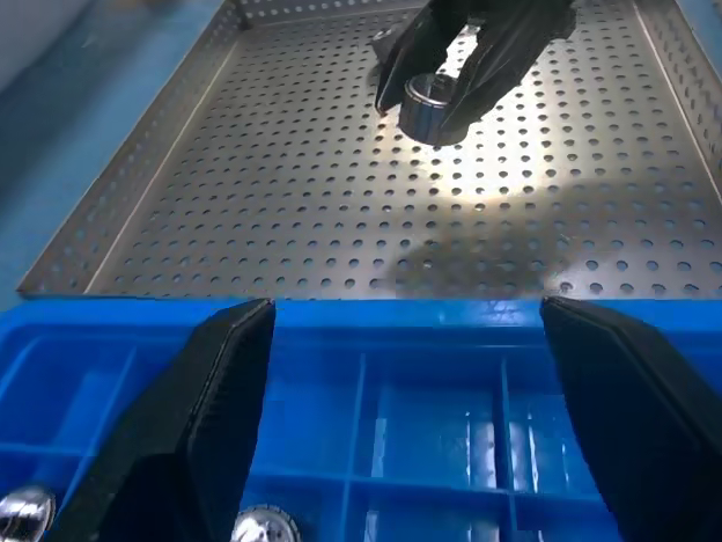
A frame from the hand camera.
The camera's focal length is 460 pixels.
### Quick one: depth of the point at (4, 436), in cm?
20 cm.

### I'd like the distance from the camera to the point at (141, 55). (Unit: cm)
51 cm.

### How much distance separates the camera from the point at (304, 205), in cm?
32 cm.

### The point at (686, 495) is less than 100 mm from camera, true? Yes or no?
Yes.

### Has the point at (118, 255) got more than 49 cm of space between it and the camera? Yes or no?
No.

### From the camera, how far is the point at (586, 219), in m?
0.27 m.

